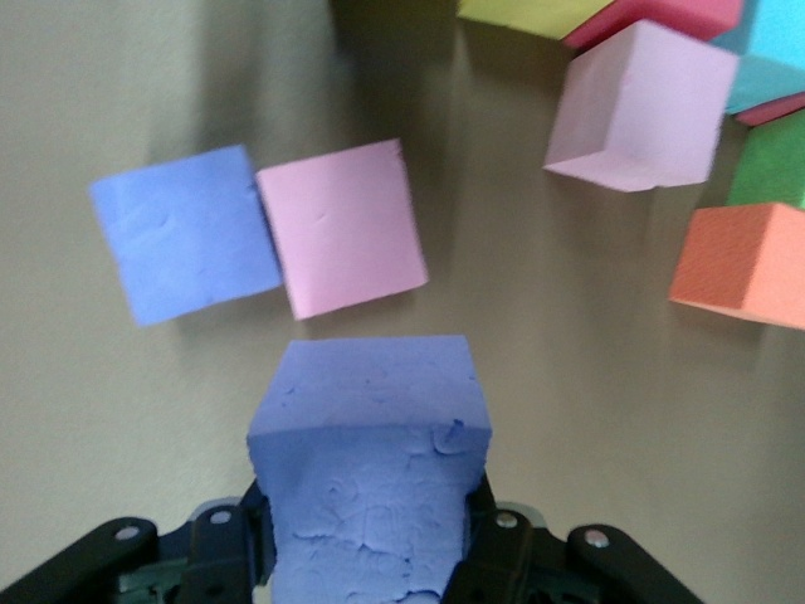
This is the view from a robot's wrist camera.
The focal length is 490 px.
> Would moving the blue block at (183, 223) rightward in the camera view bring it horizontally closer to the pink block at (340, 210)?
yes
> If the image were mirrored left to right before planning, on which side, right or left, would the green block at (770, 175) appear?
left
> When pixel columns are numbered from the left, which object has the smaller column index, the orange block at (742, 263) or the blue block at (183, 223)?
the blue block
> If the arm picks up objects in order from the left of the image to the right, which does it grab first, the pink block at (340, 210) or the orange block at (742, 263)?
the pink block
